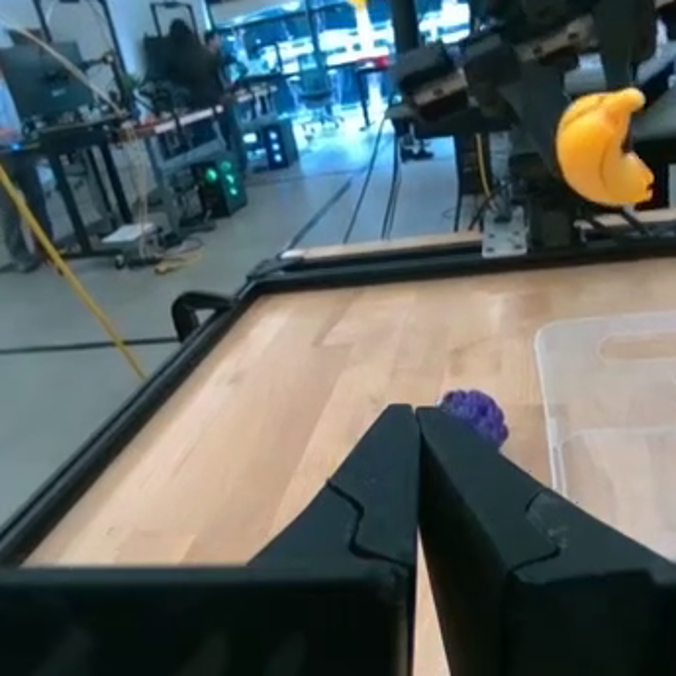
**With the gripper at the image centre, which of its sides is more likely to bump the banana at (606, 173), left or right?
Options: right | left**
right

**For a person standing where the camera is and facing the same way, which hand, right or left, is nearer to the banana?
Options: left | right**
right

